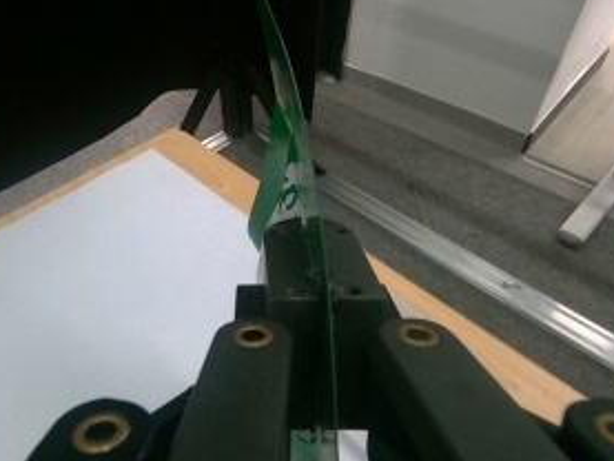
### Checking: how far is the surface at [599, 457] from the surface at [100, 377]?
40.7cm

### Along the viewing direction, how far away is the surface at [100, 377]?
Its depth is about 39.2cm.

### The surface at [49, 158] or the surface at [216, 271], farther from camera?
The surface at [49, 158].

### depth from camera for the surface at [433, 306]
Looks like 47.2cm.

### From the camera's point of view, which is nearer: the surface at [519, 173] or the surface at [599, 457]?
Pretty sure it's the surface at [599, 457].

### Measure the straight-line distance from the surface at [49, 158] to the surface at [473, 271].
About 119.4cm apart.

